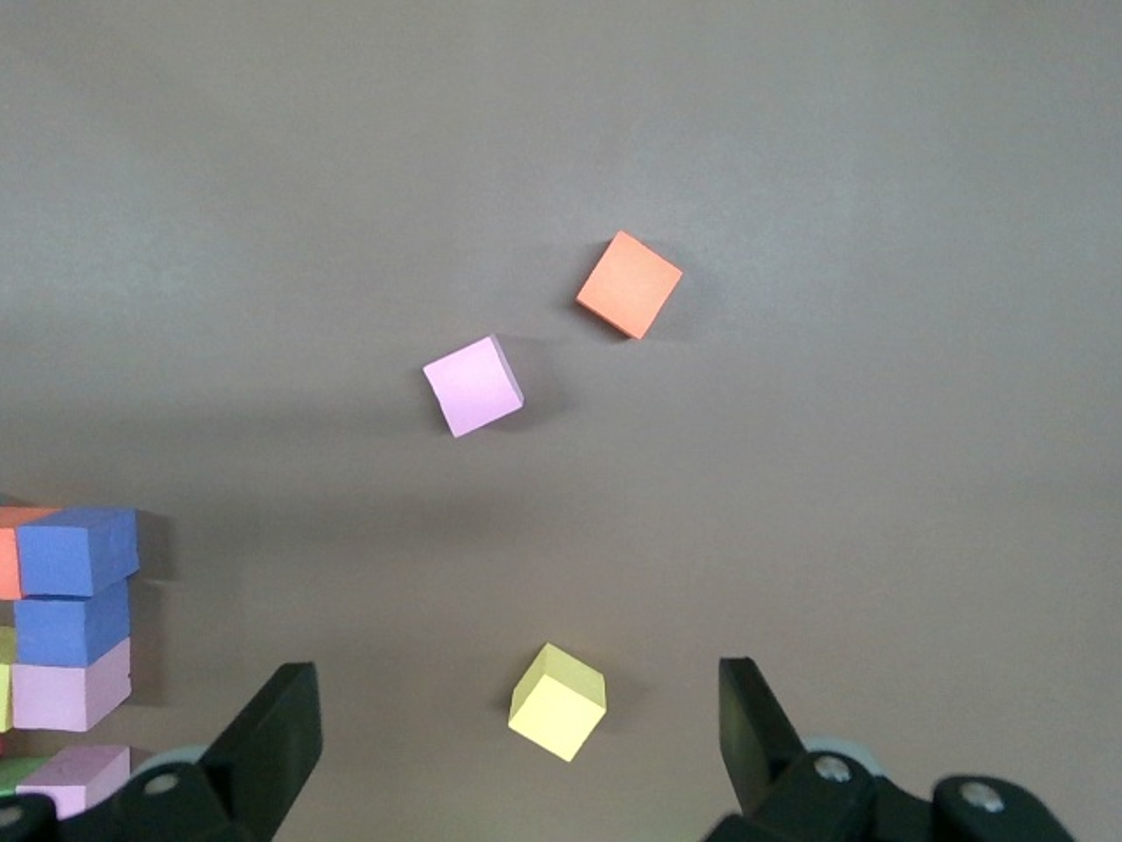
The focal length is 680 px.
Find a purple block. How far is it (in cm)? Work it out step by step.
Location: (474, 381)
Endpoints: (458, 352), (491, 422)
Apparent span = √((491 − 458)² + (422 − 352)²) = 77 px
Physical span ≈ 6.0 cm
Depth = focal length × physical span ÷ apparent span = 680 × 6.0 ÷ 77 = 53.0 cm
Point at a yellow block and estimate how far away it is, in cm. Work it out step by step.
Location: (558, 702)
Endpoints: (534, 742), (582, 663)
Apparent span = √((582 − 534)² + (742 − 663)²) = 92 px
Physical span ≈ 7.9 cm
Depth = focal length × physical span ÷ apparent span = 680 × 7.9 ÷ 92 = 58.4 cm
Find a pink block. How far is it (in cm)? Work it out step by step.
Location: (53, 697)
Endpoints: (68, 666), (82, 730)
Apparent span = √((82 − 68)² + (730 − 666)²) = 66 px
Physical span ≈ 5.7 cm
Depth = focal length × physical span ÷ apparent span = 680 × 5.7 ÷ 66 = 58.7 cm
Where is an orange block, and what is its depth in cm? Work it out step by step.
Location: (633, 281)
Endpoints: (607, 319), (651, 252)
Apparent span = √((651 − 607)² + (319 − 252)²) = 80 px
Physical span ≈ 6.1 cm
Depth = focal length × physical span ÷ apparent span = 680 × 6.1 ÷ 80 = 51.9 cm
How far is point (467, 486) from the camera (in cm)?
60.8
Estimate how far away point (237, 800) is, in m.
0.114
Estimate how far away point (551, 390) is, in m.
0.594
